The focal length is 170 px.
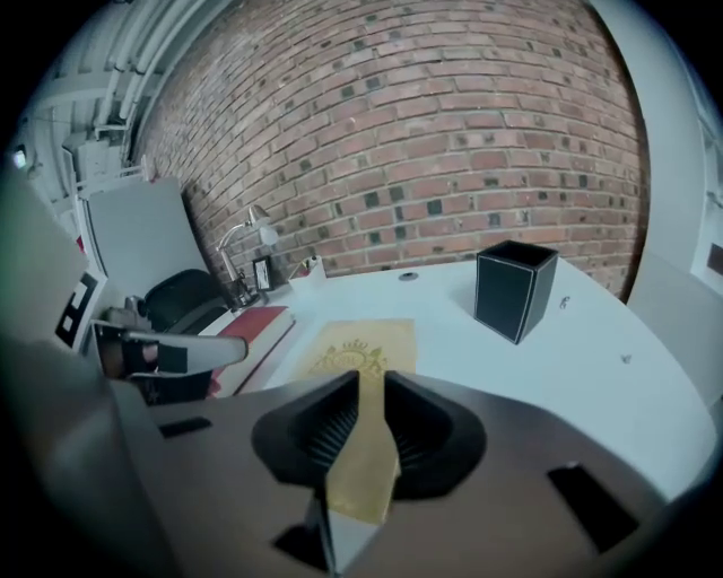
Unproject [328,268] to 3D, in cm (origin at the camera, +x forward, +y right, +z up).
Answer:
(62.5, -14.8, 7.4)

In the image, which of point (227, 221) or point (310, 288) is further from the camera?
point (227, 221)

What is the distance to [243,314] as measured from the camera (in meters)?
0.394

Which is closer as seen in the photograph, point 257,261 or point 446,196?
point 446,196

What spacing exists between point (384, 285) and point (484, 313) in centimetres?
27.1

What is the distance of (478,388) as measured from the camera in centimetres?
16.1

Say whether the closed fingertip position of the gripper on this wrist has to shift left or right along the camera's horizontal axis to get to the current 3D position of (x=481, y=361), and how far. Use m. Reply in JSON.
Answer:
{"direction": "right", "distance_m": 0.156}

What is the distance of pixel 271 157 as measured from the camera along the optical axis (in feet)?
1.522

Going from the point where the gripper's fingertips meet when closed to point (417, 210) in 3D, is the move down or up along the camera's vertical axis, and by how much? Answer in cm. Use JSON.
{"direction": "up", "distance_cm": 27.7}

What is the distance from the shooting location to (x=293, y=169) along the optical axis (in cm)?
47.5

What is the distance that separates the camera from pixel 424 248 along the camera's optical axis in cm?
50.9

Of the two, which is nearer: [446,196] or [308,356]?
[308,356]

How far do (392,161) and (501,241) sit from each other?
39.4 cm

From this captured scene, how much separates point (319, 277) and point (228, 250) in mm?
575

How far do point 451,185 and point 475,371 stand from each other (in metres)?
0.456

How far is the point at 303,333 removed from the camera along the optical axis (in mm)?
351

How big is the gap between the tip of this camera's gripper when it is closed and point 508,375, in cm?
19.3

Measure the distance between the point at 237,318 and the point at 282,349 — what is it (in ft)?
0.599

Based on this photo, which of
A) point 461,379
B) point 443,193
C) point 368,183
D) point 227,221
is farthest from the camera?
point 227,221

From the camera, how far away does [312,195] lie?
1.661 ft

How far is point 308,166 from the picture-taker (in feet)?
1.514

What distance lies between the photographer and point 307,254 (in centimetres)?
61.9

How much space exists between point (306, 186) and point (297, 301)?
376 mm

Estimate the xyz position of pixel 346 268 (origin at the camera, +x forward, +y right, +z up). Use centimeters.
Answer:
(60.7, -7.8, 7.1)

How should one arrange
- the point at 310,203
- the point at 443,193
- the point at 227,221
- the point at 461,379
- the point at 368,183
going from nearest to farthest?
the point at 461,379, the point at 443,193, the point at 368,183, the point at 310,203, the point at 227,221

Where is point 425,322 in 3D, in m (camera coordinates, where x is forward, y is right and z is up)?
(0.291, 0.101, -0.061)

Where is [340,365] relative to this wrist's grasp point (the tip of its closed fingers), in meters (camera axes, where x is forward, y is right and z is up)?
(0.088, -0.026, -0.040)
